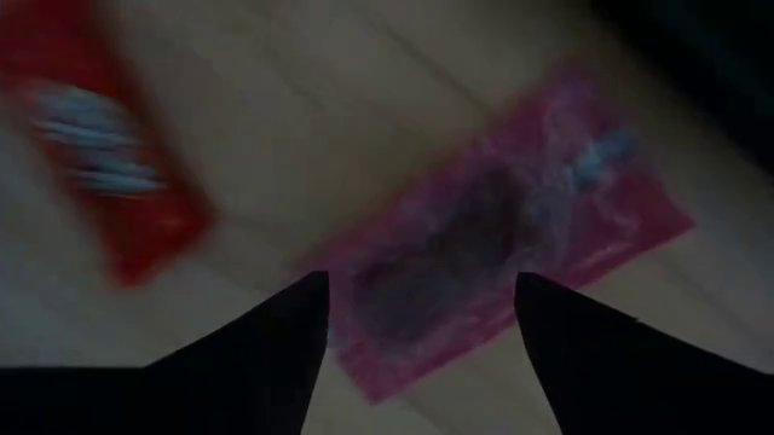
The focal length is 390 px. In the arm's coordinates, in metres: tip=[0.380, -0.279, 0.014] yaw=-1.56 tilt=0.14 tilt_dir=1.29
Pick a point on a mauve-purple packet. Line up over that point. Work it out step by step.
Mauve-purple packet: at (508, 266)
Spot straight below the gripper: (430, 258)
Error right in the picture ≈ 0.025 m
Error up in the picture ≈ -0.001 m
Picture right, in the arm's axes = (cos(yaw), sin(yaw)) = (cos(-1.56), sin(-1.56)) = (0.011, -1.000)
Picture up, in the arm's axes = (-sin(yaw), cos(yaw)) = (1.000, 0.011)
Move = error right × picture right + error up × picture up = 0.025 × (0.011, -1.000) + (-0.001) × (1.000, 0.011) = (-0.001, -0.025) m
New position = tip + move = (0.380, -0.279) + (-0.001, -0.025) = (0.379, -0.304) m
Length of the move = √((-0.001)² + (-0.025)²) = 0.025 m
Lined up before moving (within 0.02 m)? 0.025 ≥ 0.02, so no
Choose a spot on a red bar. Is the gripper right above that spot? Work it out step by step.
Red bar: at (104, 157)
Spot straight below the gripper: (430, 258)
Error right in the picture ≈ -0.094 m
Error up in the picture ≈ 0.034 m
Picture right, in the arm's axes = (cos(yaw), sin(yaw)) = (cos(-1.56), sin(-1.56)) = (0.011, -1.000)
Picture up, in the arm's axes = (-sin(yaw), cos(yaw)) = (1.000, 0.011)
Move = error right × picture right + error up × picture up = -0.094 × (0.011, -1.000) + 0.034 × (1.000, 0.011) = (0.033, 0.094) m
New position = tip + move = (0.380, -0.279) + (0.033, 0.094) = (0.413, -0.185) m
Length of the move = √(0.033² + 0.094²) = 0.100 m
Lined up (within 0.02 m)? 0.100 ≥ 0.02, so no
